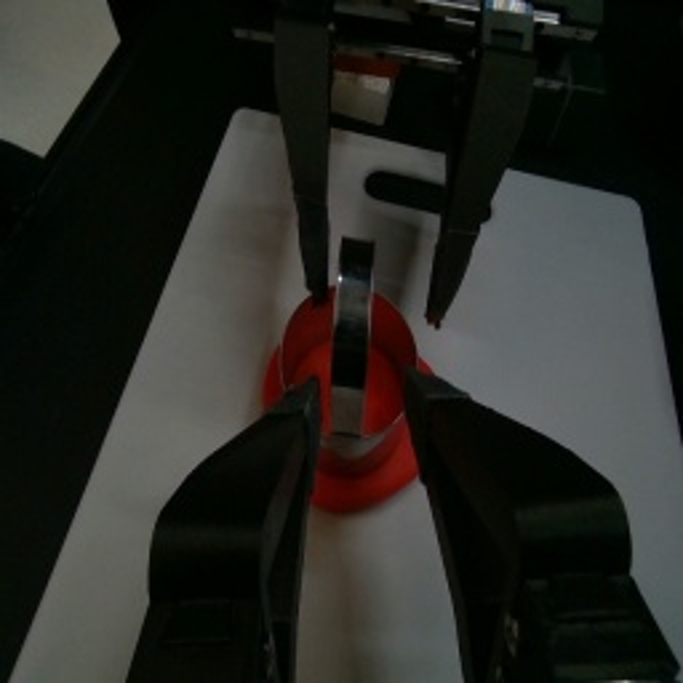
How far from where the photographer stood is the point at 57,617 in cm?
17.6

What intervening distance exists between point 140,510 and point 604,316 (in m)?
0.27

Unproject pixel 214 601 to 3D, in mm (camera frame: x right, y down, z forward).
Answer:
(-21, 33, 71)

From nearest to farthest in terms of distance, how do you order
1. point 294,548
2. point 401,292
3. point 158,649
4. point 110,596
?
point 158,649, point 294,548, point 110,596, point 401,292

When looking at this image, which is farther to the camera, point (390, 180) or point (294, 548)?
point (390, 180)

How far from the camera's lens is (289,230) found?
0.27 m

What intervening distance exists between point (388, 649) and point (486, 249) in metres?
0.19

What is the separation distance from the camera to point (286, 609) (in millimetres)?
101

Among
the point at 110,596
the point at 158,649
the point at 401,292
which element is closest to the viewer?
the point at 158,649

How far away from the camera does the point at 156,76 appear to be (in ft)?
1.11

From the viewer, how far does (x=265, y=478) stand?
83 mm

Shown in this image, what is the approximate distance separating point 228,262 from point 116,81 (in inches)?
7.20

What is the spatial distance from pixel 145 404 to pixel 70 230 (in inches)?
4.71

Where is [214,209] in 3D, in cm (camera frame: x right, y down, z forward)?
(-8.3, -6.6, 27.8)

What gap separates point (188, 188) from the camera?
0.942 ft

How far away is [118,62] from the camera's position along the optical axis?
346 millimetres

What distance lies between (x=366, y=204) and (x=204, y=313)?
0.394ft

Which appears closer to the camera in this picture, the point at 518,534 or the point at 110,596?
the point at 518,534

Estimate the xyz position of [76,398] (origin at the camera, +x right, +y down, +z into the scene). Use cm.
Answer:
(-13.9, 2.2, 21.9)

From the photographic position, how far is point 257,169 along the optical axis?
294 millimetres

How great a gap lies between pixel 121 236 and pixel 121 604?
0.17m

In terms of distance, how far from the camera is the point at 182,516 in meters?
0.07

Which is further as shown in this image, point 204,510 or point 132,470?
point 132,470
